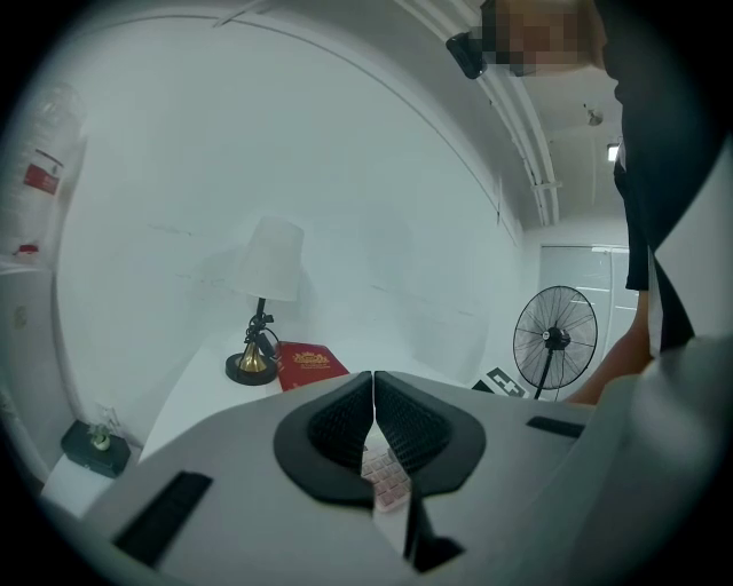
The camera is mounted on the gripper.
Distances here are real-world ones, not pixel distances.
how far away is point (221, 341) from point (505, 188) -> 2670 millimeters
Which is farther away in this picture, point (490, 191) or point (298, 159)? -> point (490, 191)
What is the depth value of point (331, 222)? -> 569 millimeters
